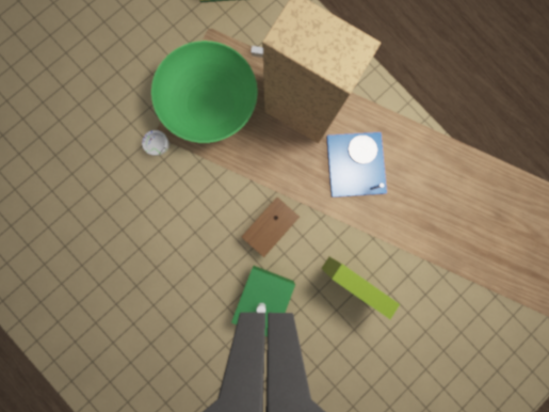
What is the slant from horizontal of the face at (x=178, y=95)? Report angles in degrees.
approximately 43 deg

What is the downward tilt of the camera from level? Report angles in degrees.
approximately 87 deg

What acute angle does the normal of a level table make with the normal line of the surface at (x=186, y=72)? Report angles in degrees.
approximately 46 deg

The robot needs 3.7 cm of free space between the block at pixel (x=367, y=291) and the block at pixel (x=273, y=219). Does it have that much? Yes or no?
yes

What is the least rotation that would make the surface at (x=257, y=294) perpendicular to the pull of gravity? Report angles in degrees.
approximately 0 deg

